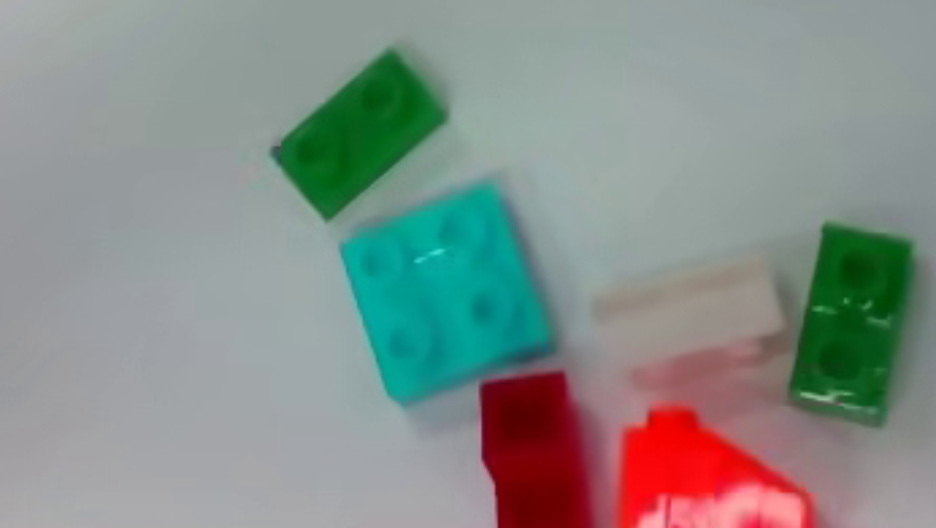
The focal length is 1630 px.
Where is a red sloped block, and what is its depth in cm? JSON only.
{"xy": [699, 494], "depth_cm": 27.7}
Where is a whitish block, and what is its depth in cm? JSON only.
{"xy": [685, 326], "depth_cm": 28.5}
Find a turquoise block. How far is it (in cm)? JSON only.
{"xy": [445, 293], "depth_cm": 30.1}
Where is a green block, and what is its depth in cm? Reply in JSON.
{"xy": [861, 291], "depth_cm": 28.5}
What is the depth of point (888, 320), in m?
0.283
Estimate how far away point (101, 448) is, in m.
0.316
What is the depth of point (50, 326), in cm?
32.7
